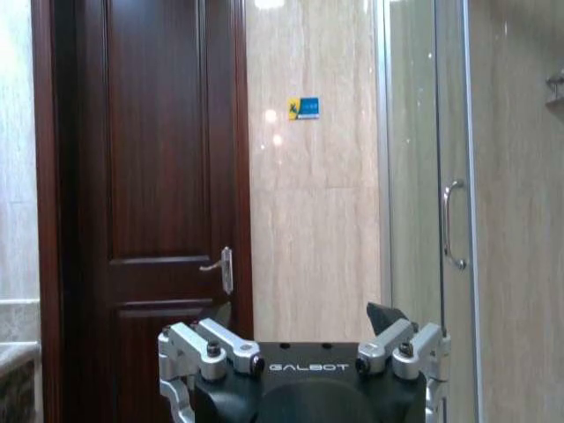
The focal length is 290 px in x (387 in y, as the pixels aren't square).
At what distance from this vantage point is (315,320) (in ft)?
3.573

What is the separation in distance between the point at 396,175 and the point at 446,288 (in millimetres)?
432

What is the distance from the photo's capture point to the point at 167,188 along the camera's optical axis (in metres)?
1.194

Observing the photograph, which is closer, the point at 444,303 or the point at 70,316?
the point at 444,303

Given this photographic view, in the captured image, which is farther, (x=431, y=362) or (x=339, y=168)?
(x=339, y=168)

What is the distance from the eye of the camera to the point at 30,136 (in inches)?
43.30

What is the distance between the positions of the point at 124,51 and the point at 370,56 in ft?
3.323

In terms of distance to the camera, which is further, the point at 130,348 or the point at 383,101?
the point at 130,348

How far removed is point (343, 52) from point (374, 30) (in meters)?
0.136

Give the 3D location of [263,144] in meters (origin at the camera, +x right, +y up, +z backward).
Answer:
(-0.084, 0.204, -1.098)

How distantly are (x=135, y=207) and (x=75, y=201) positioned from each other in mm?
236

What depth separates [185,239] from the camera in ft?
3.909

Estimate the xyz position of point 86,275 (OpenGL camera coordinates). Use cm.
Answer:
(-82.6, -19.0, -118.2)

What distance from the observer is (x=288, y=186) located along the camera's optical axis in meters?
1.096

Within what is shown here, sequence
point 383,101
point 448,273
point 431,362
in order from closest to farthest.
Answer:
point 431,362 < point 448,273 < point 383,101

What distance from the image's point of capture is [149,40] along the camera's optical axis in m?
1.201

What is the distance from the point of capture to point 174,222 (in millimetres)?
1193

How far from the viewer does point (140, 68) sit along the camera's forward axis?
1.198m

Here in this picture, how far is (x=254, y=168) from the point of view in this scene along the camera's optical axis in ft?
3.596

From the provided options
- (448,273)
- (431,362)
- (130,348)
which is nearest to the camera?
(431,362)

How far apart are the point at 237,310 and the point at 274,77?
0.678 meters

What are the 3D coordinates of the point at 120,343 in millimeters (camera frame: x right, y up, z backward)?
(-686, -401, -1182)

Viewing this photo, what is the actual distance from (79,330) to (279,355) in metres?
1.364
